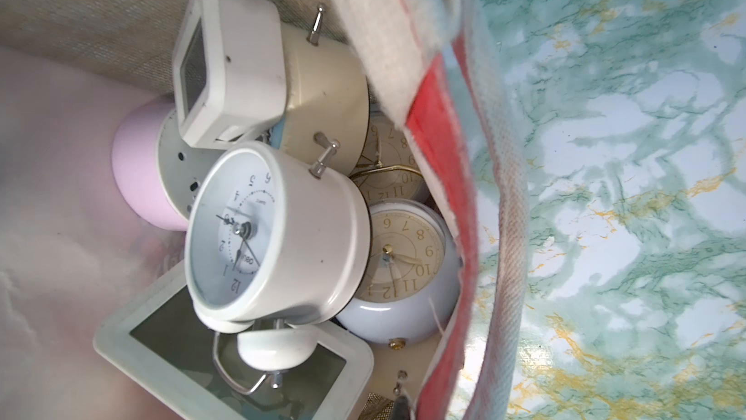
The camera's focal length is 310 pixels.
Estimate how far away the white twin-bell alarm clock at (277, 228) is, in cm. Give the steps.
True size ≈ 9.4 cm
Edge pixels: (277, 150), (277, 371)
Size in the image = 371 - 150 = 221 px
Depth = focal length * true size / size in the image = 310 * 9.4 / 221 = 13.2 cm
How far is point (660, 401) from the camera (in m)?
0.271
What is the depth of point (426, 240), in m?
0.184
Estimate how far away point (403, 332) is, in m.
0.179
